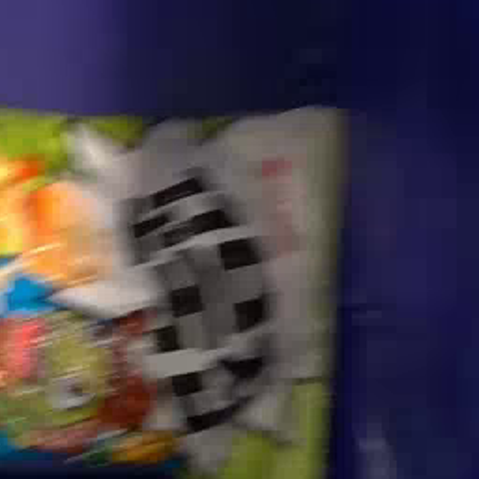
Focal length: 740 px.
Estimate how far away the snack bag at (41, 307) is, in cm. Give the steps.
Real size: about 14.6 cm
Endpoints: (29, 460), (58, 115)
Size in pixels = sqrt((58 - 29)^2 + (460 - 115)^2) = 346 px
Distance = focal length * real size / size in pixels = 740 * 14.6 / 346 = 31.2 cm
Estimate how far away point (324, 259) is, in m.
0.315
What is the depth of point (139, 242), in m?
0.298
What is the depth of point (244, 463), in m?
0.305
